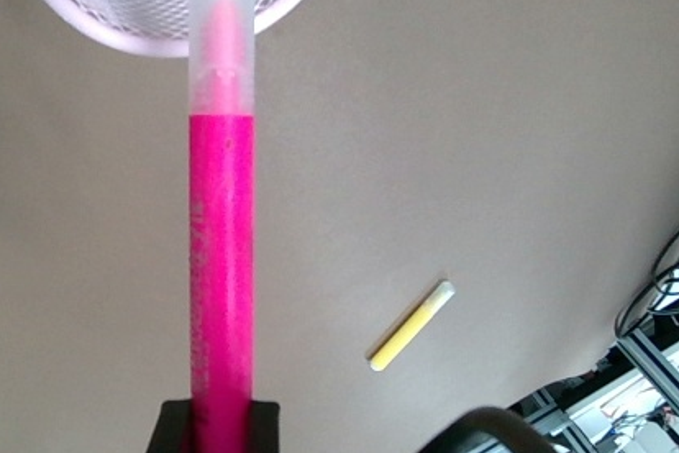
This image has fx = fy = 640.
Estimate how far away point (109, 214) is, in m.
0.349
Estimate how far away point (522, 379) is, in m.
1.083
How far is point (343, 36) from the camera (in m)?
0.334
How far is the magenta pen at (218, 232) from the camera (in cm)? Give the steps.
Physical span ≈ 1.4 cm
Edges: (191, 232), (251, 232)
Span in pixels = 251 - 191 = 60 px
Depth = focal length * physical span / span in pixels = 640 * 1.4 / 60 = 14.9 cm
